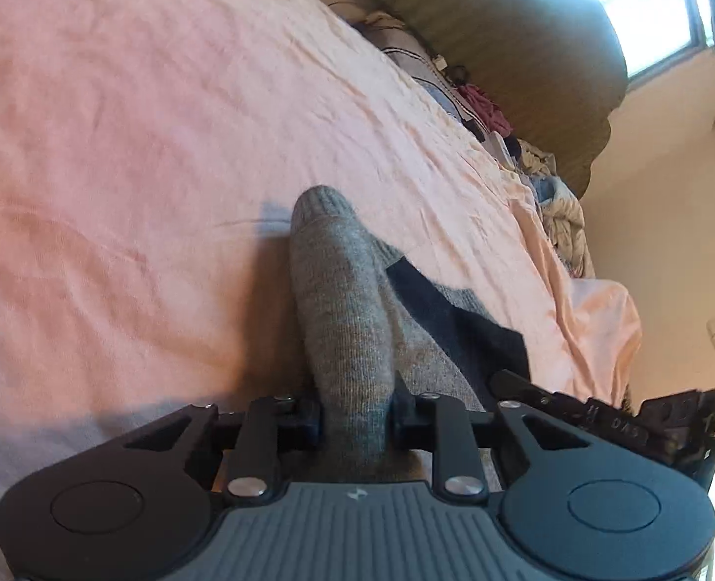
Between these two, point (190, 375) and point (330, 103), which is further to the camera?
point (330, 103)

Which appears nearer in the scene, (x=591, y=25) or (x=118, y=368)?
(x=118, y=368)

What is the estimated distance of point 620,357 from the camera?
0.70 meters

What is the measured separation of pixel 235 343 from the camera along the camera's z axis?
0.14m

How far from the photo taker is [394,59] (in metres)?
0.84

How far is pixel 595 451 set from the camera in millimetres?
63

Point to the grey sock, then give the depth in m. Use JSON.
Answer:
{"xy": [347, 317], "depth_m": 0.124}

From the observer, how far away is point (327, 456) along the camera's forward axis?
0.331ft

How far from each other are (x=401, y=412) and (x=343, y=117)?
0.27 meters

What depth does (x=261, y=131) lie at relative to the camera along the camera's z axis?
202mm

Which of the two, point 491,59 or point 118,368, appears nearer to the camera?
point 118,368

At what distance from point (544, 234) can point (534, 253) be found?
0.12 metres

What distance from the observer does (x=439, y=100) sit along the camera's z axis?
787mm

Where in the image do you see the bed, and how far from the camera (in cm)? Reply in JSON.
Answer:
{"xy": [115, 159], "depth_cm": 12.3}

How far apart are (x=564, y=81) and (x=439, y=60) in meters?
0.73

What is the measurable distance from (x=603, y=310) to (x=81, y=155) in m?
0.92

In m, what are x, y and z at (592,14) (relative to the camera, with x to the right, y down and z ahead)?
(0.966, -1.132, 0.959)

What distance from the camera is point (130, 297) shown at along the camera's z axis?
0.11 metres

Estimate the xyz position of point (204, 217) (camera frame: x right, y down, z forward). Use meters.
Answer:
(-0.067, -0.032, 0.150)
